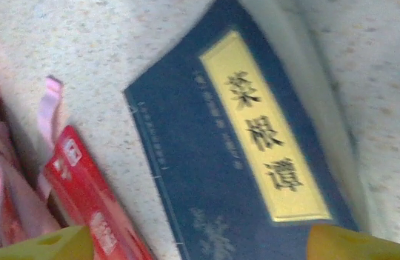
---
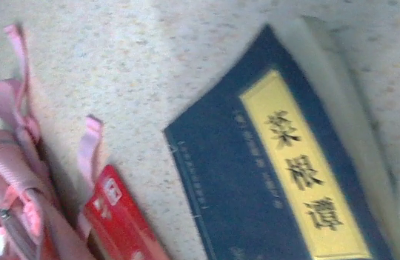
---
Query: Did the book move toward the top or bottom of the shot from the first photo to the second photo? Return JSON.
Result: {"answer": "bottom"}
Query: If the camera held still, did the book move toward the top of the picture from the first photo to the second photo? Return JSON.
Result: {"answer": "no"}
